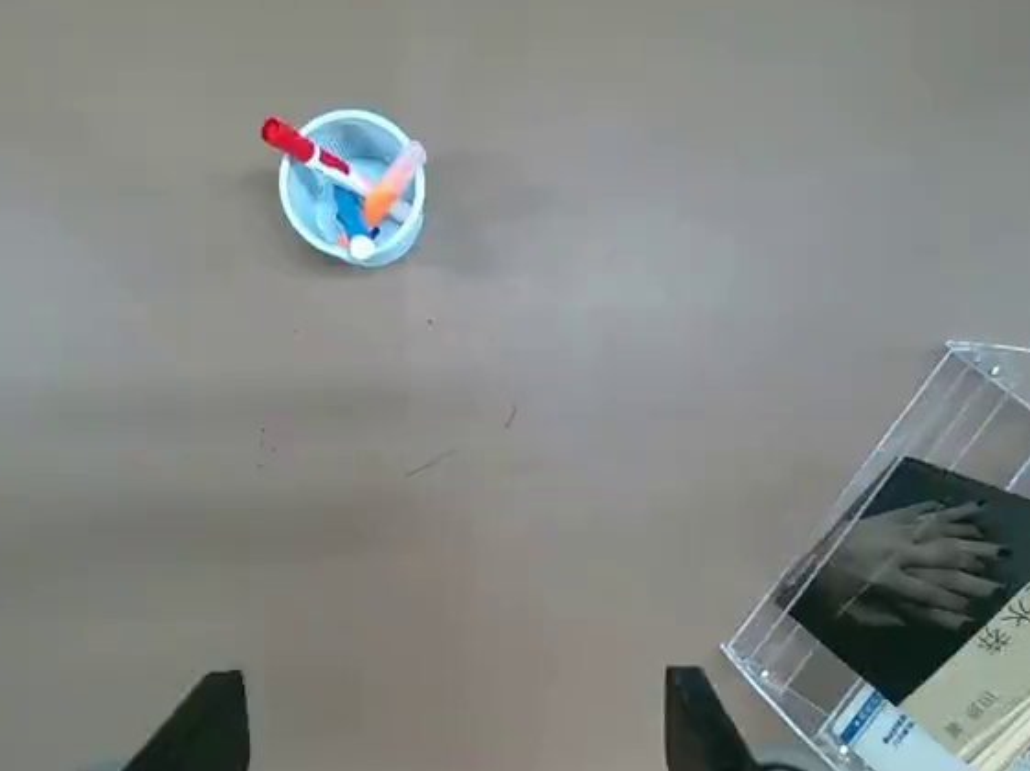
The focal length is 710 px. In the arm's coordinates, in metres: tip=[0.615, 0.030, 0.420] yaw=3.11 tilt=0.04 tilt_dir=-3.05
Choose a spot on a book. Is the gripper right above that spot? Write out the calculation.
Book: at (946, 590)
Going straight down, the gripper lands at: (474, 434)
Gap right in the picture ≈ 0.315 m
Gap up in the picture ≈ -0.093 m
Picture right, in the arm's axes = (cos(yaw), sin(yaw)) = (cos(3.11), sin(3.11)) = (-1.000, 0.032)
Picture up, in the arm's axes = (-sin(yaw), cos(yaw)) = (-0.032, -1.000)
Move = gap right × picture right + gap up × picture up = 0.315 × (-1.000, 0.032) + (-0.093) × (-0.032, -1.000) = (-0.312, 0.103) m
Goal = tip + move = (0.615, 0.030) + (-0.312, 0.103) = (0.303, 0.133) m
Length of the move = √((-0.312)² + 0.103²) = 0.329 m
Lined up (within 0.02 m)? 0.329 ≥ 0.02, so no
